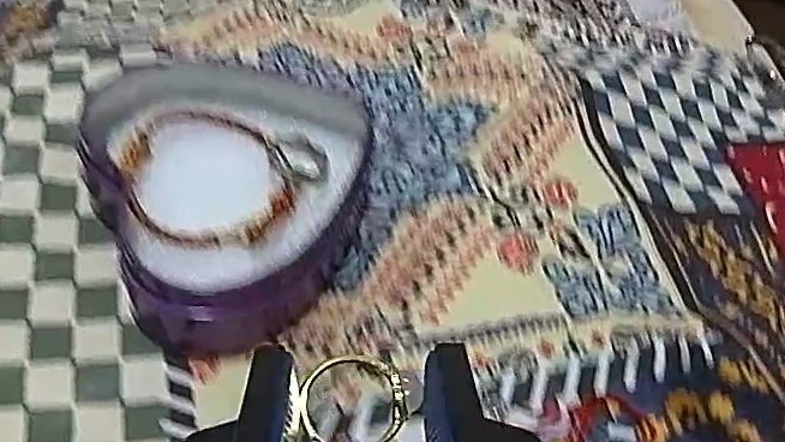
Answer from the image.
Which way, left or right, should you tell someone standing behind the camera and facing the same way to turn so the purple heart-shaped box located at (232, 317) is straight ahead? Answer in JSON.

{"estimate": "left"}

Suppose the image were accidentally flipped top-to-bottom. On which side of centre would the purple heart-shaped box located at (232, 317) then be, right or left? Answer in JSON.

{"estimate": "left"}

